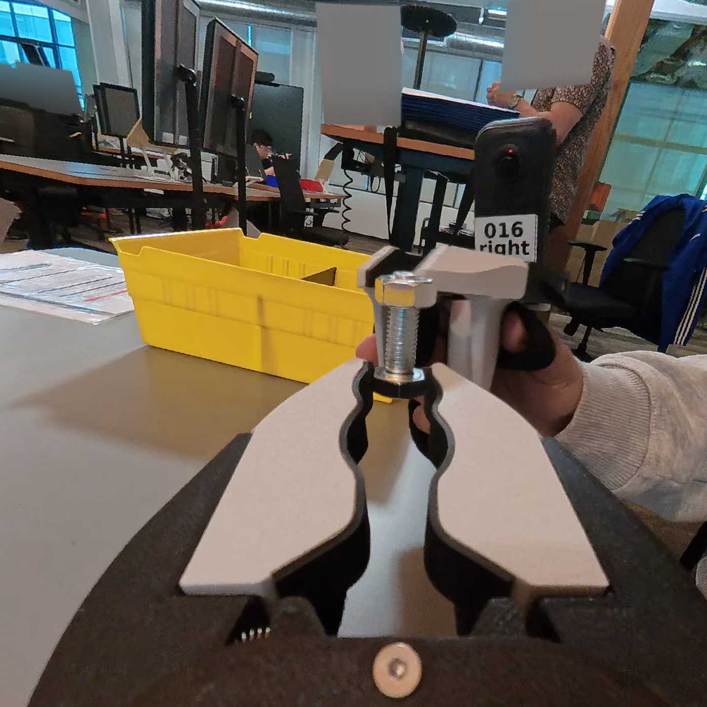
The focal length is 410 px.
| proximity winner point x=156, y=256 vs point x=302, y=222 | Point x=156, y=256 |
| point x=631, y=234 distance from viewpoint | 2.14 m |
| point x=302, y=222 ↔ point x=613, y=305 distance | 2.79 m |
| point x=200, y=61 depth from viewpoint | 1.21 m |
